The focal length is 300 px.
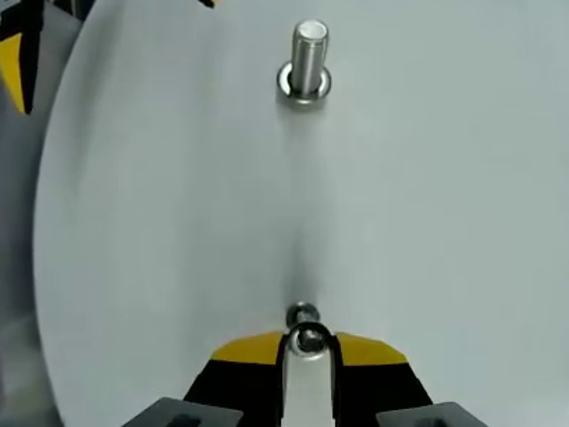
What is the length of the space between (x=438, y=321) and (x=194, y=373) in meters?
0.170

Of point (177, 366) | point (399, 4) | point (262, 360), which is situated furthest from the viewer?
point (399, 4)

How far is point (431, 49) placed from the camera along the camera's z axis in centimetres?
20.6

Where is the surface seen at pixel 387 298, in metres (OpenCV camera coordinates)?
(0.066, 0.055, 0.177)

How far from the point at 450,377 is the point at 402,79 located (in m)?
0.230

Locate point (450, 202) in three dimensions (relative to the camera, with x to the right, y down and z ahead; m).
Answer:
(0.117, -0.007, 0.186)

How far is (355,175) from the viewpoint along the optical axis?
189 mm

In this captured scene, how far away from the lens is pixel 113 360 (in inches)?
6.69

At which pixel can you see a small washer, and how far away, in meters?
(308, 344), 0.122 meters

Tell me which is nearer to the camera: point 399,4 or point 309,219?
point 309,219

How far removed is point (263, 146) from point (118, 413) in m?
0.233

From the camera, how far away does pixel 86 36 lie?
211mm

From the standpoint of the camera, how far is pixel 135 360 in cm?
17.0

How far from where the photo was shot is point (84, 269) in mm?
179

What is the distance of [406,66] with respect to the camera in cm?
20.2

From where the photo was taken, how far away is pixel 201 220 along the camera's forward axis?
7.26 inches

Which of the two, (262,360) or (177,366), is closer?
(262,360)

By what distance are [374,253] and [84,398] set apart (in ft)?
0.842
